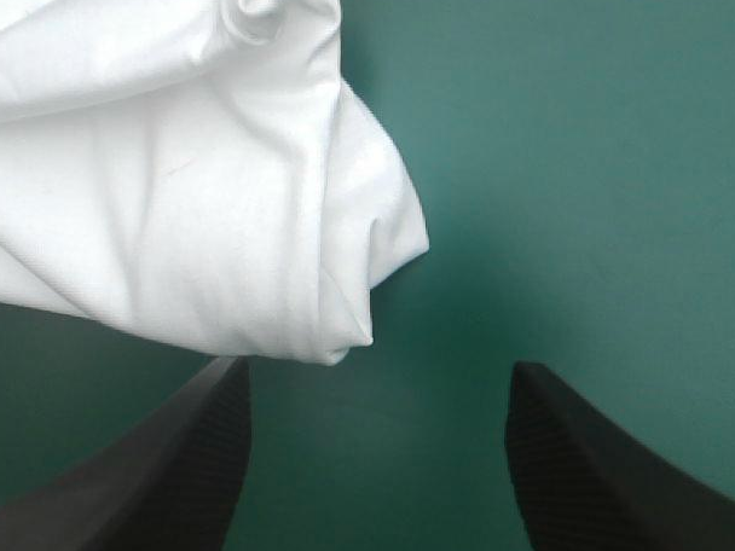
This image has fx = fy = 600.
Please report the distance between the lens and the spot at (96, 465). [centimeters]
8.1 centimeters
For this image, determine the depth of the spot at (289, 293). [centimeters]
21.0 centimeters
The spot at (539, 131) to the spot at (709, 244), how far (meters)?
0.069 meters
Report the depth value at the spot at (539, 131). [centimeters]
21.2 centimeters
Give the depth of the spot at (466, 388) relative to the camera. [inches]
8.6 inches
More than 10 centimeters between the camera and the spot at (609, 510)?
no
